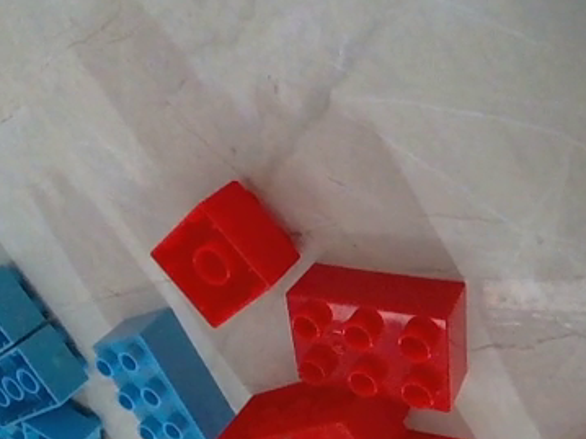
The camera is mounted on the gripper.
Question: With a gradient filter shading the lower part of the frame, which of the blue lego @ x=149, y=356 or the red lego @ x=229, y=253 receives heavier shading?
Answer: the blue lego

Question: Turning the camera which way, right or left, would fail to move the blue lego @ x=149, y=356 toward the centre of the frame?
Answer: right

